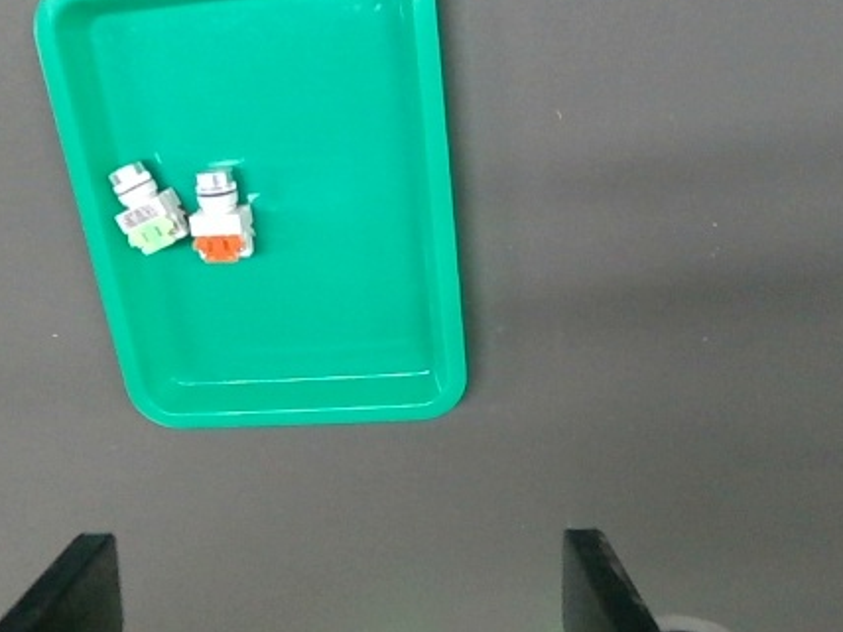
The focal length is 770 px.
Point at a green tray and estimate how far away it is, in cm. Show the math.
Position in the image: (327, 71)
Edges: (80, 210), (451, 174)
Apparent span = sqrt((451 - 80)^2 + (210 - 174)^2) = 373 px
Actual span ≈ 26.5 cm
Depth = focal length * actual span / apparent span = 770 * 26.5 / 373 = 54.7 cm
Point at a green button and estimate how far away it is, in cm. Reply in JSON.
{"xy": [150, 209], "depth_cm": 53.9}
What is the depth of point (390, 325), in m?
0.576
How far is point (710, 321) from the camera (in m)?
0.549
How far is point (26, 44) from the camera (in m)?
0.531
